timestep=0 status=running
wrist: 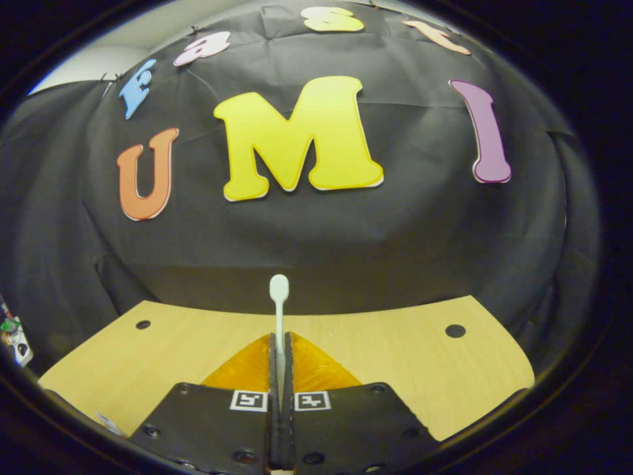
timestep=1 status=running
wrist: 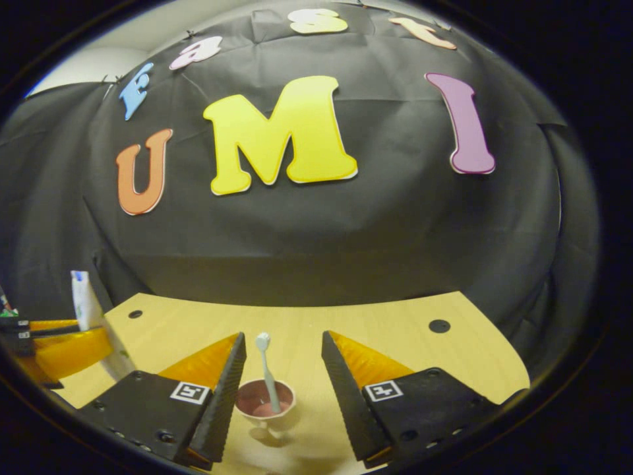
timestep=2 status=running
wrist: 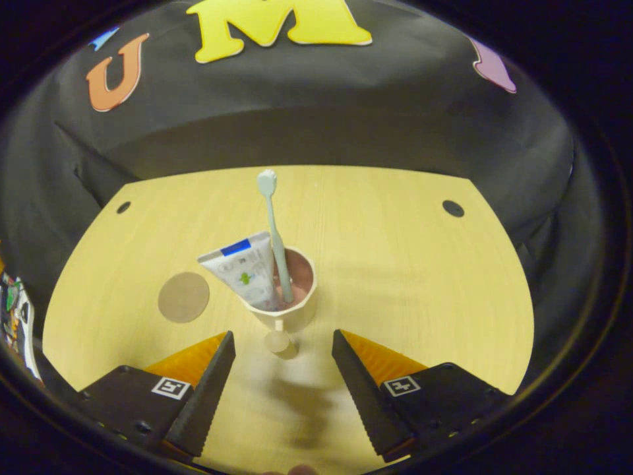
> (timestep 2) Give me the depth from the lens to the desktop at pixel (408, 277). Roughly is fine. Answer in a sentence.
Its depth is about 27 cm.
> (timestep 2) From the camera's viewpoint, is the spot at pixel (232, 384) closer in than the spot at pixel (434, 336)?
Yes.
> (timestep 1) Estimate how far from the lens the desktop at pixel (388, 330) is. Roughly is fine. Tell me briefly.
38 cm or so.
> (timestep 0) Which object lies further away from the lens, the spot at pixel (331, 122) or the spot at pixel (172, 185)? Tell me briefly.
Farther: the spot at pixel (172, 185)
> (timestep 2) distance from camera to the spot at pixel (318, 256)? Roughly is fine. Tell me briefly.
Close to 30 cm.
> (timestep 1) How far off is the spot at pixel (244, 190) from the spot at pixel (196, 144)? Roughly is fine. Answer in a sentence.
It comes to 21 cm.
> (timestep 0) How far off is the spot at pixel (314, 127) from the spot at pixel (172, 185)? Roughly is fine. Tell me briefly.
Best guess: 38 cm.
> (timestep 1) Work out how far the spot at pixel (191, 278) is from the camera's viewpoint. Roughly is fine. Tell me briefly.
51 cm, roughly.
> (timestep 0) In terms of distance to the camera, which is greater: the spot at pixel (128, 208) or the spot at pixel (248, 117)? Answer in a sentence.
I think the spot at pixel (128, 208).
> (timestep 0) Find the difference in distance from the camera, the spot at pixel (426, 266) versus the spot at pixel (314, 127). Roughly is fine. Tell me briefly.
6 cm.
